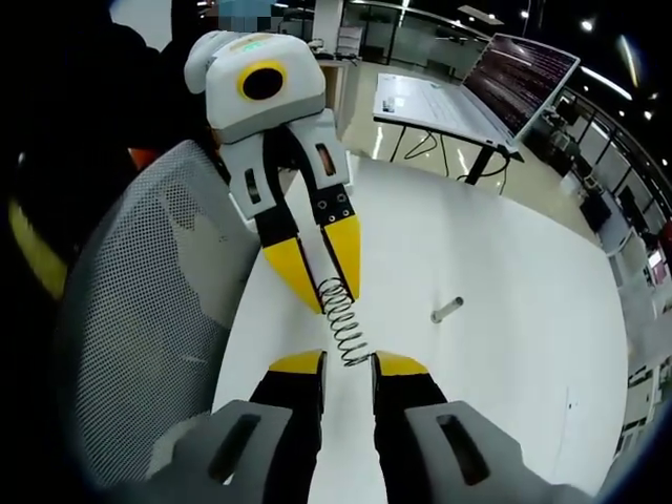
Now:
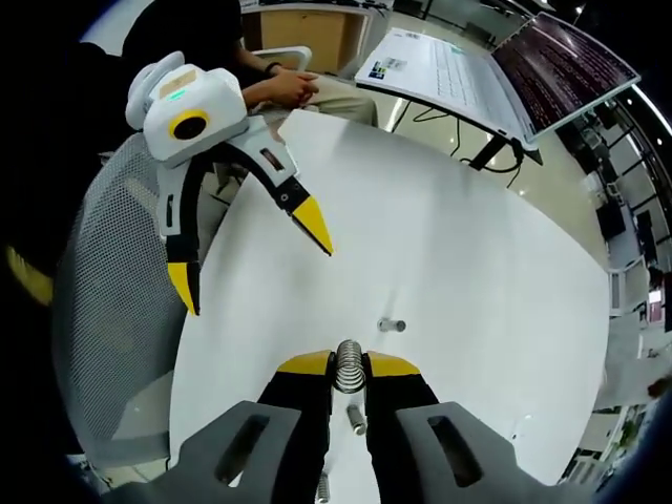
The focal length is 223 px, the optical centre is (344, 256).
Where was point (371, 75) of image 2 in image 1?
[384, 110]
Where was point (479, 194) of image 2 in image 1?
[479, 203]
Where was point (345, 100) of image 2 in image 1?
hidden
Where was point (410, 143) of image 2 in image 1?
[414, 170]
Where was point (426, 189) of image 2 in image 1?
[438, 204]
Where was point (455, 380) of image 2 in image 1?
[507, 358]
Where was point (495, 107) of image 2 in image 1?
[478, 125]
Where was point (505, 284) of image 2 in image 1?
[521, 269]
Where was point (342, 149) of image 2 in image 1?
[362, 179]
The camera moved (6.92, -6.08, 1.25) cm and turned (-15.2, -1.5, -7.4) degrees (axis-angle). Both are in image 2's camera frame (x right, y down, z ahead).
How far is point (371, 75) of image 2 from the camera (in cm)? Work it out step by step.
Same point in image 1: (384, 110)
Lens distortion: too large to triangulate
Estimated depth ≈ 20.7 cm
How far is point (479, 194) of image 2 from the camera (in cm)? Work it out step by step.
Same point in image 1: (479, 203)
Lens distortion: too large to triangulate
Estimated depth ≈ 33.9 cm
